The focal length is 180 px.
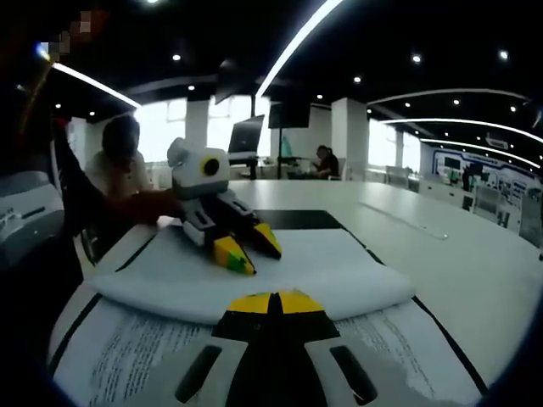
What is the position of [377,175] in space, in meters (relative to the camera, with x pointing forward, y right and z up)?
(3.182, 2.078, 0.703)

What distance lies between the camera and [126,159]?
0.699 meters

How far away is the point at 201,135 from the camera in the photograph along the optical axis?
4133 mm

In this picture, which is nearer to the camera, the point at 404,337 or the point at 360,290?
the point at 404,337

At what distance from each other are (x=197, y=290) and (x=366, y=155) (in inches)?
196.79

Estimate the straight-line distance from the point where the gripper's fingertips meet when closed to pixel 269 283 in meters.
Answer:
0.039

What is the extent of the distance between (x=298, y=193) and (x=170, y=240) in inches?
17.53

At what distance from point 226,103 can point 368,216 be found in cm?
486.3

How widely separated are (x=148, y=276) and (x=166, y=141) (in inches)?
197.33

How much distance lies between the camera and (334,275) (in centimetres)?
17.3

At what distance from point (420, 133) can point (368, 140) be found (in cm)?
296.3

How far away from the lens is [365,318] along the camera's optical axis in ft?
0.380

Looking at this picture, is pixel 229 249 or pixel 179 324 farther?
pixel 229 249

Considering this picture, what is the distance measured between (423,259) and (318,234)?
0.178 metres

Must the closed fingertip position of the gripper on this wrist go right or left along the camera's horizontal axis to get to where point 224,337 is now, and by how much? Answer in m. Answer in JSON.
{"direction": "left", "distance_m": 0.031}

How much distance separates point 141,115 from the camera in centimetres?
344.2

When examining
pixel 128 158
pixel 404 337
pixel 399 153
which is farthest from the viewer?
pixel 399 153

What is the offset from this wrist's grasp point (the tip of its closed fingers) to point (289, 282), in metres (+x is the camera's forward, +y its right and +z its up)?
(0.035, 0.003, -0.015)

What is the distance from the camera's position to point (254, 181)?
855 mm

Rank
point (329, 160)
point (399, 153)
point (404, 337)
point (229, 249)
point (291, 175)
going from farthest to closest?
point (399, 153) > point (329, 160) > point (291, 175) > point (229, 249) > point (404, 337)

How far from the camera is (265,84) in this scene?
10.673 feet

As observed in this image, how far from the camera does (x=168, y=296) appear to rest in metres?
0.123

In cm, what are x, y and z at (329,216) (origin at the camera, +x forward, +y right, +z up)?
(37.1, 11.7, -1.5)

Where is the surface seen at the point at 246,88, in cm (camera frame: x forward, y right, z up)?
(86.6, -16.4, 70.6)

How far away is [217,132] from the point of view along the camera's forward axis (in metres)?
4.215

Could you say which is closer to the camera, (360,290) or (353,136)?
(360,290)

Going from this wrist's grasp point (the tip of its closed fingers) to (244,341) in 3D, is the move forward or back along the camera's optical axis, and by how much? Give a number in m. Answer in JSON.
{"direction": "back", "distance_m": 0.073}
